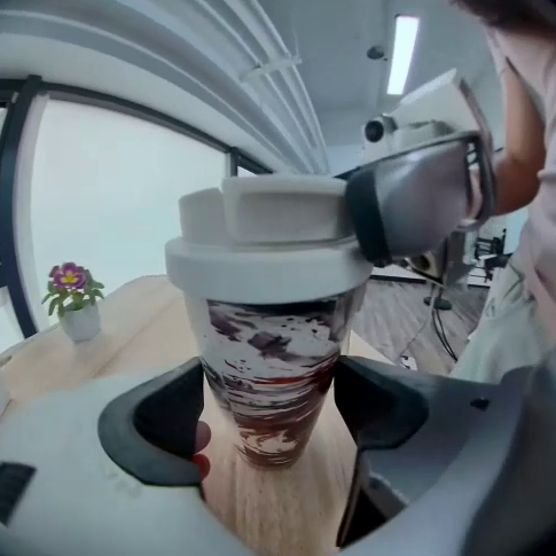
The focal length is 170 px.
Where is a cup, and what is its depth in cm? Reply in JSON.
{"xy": [269, 359], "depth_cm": 6.5}
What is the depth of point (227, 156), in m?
1.533
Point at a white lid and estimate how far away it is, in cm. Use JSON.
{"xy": [269, 239], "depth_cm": 5.5}
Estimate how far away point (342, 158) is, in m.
2.594
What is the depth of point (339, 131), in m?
2.452
